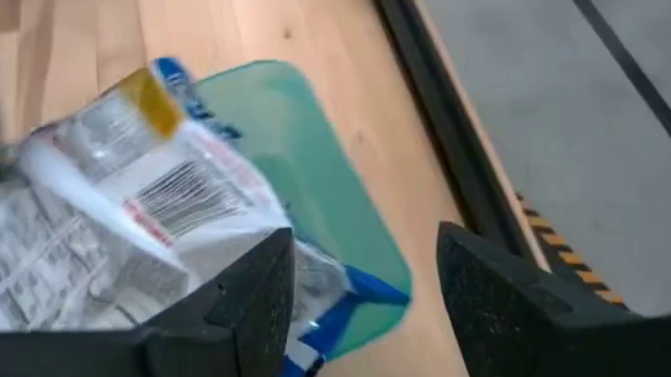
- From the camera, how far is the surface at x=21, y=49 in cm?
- 25.1 cm
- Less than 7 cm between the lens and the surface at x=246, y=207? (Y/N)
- N
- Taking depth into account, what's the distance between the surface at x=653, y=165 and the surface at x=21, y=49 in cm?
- 152.1 cm
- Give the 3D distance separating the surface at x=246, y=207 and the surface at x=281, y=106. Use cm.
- 12.8 cm
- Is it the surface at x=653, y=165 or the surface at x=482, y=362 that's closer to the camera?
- The surface at x=482, y=362
